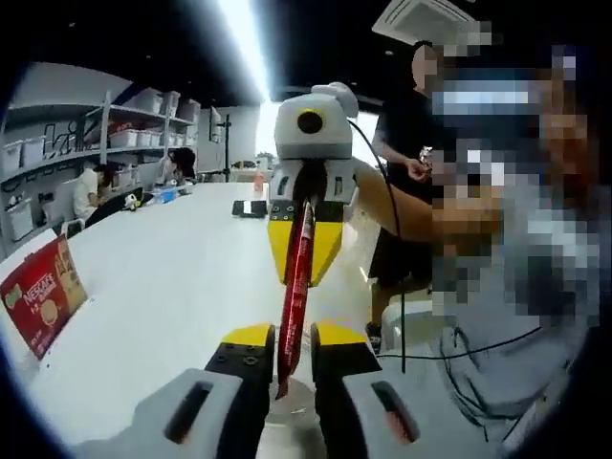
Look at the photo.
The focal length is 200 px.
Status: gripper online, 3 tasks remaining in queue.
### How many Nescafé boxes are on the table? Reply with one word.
One

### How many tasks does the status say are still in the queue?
The status says 3 tasks are remaining in the queue.

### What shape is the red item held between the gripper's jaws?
Long and narrow

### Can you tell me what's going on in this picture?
Yellow-tipped grippers hold a slim red packet over a long white table, with people and storage shelves around the room.

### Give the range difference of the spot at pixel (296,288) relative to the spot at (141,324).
-13.5 cm

